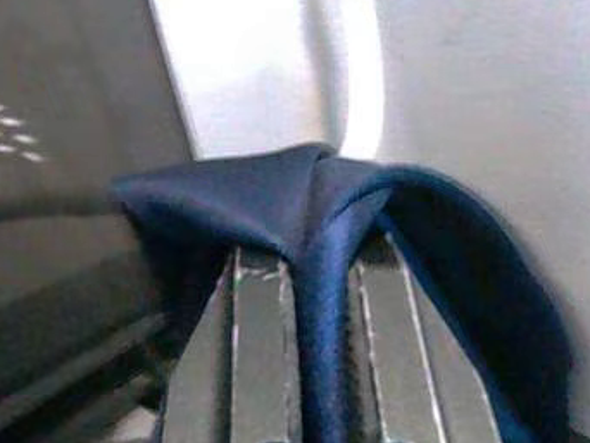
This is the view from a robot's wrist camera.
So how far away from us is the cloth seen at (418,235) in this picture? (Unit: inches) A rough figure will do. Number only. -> 4
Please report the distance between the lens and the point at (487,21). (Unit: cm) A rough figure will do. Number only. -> 58
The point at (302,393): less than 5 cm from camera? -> Nope
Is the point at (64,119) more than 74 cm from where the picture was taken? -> Nope
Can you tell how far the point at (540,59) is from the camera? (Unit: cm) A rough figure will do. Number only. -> 56
